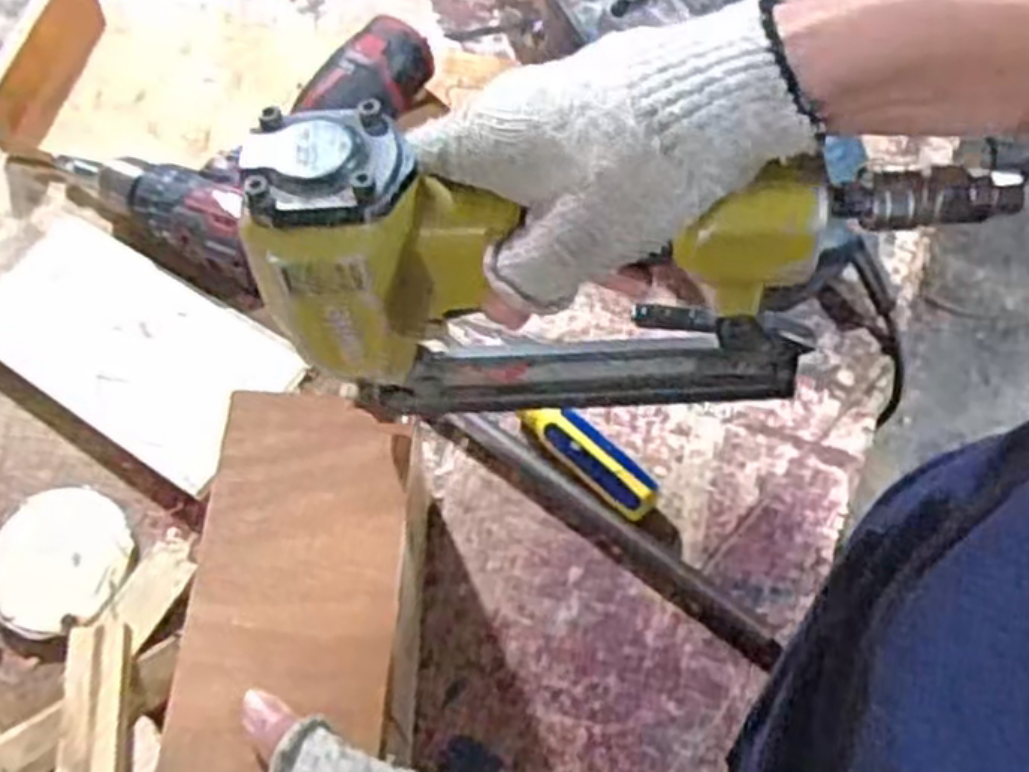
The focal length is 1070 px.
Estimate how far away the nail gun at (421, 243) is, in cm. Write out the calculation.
Edge pixels: (252, 130), (1011, 214)
Physical span ≈ 30.3 cm
Span in pixels = √((1011 - 252)² + (214 - 130)²) = 764 px
Depth = focal length × physical span / span in pixels = 1070 × 30.3 / 764 = 42.4 cm
